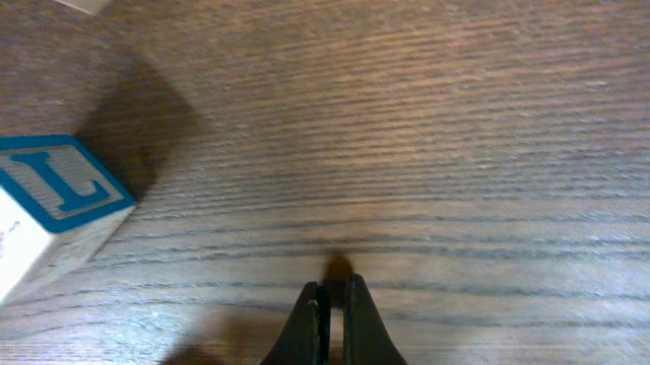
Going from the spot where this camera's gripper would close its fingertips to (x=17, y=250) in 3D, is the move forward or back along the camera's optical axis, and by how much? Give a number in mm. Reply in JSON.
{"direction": "back", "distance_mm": 19}

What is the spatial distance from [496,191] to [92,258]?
0.128 meters

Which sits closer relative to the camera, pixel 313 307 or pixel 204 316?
pixel 313 307

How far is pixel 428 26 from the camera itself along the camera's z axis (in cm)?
8.5

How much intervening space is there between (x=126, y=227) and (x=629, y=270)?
14.8cm

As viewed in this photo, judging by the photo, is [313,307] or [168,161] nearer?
[313,307]

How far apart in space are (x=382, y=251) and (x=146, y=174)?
0.076 meters

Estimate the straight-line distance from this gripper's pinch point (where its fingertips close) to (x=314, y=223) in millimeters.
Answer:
22

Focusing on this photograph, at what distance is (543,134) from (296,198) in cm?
6.9

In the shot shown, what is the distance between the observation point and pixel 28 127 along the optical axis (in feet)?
0.342

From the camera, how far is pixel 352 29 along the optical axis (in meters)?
0.087

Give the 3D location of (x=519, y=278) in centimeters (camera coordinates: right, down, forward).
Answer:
(5.5, 2.7, 9.3)

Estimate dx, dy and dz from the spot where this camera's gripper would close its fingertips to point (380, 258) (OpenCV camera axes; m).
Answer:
(0.017, -0.012, 0.002)

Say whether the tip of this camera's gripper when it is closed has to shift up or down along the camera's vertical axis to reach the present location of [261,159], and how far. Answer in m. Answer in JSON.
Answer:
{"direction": "up", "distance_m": 0.041}

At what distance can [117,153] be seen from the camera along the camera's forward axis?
102mm

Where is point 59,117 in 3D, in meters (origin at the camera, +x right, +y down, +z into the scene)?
(-0.083, -0.021, 0.102)

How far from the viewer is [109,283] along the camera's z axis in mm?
111

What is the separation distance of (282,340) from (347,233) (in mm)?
38

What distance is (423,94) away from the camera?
0.288 ft

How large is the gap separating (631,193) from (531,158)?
27mm

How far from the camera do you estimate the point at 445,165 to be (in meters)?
0.090

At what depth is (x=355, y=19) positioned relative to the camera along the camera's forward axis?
0.087m

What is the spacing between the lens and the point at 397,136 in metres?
0.091

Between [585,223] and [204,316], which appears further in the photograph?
[204,316]

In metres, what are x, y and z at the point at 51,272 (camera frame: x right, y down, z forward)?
(-0.076, 0.025, 0.090)
